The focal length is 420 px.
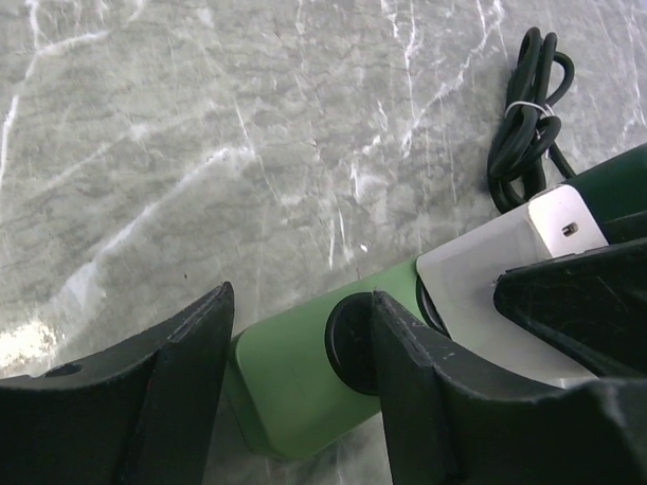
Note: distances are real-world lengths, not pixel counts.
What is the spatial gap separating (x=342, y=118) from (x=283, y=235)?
3.16 inches

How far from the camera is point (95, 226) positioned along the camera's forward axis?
0.147m

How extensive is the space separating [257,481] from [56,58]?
0.177 meters

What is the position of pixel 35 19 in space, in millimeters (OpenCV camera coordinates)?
(-112, -87, 160)

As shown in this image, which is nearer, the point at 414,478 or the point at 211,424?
the point at 414,478

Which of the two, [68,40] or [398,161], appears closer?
[68,40]

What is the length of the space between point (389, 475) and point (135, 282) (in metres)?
0.130

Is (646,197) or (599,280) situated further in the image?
(646,197)

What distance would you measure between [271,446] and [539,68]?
31.5cm

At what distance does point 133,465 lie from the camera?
71mm

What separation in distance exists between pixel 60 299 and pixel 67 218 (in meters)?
0.029

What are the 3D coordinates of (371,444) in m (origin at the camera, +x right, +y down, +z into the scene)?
(0.020, 0.085, 0.173)

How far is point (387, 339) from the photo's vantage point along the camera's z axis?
120mm

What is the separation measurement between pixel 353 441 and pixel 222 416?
57 mm

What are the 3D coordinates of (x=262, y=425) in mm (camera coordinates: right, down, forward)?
(-19, 57, 127)

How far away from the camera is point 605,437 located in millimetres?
35

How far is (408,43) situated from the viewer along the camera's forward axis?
0.274m

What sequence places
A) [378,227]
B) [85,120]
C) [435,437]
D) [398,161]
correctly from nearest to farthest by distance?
[435,437] → [85,120] → [378,227] → [398,161]

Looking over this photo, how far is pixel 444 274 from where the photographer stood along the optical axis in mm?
153

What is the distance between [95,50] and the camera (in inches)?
6.60

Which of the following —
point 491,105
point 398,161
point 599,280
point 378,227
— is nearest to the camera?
point 599,280

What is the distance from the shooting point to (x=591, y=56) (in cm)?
42.1

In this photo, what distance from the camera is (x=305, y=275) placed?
0.600 feet
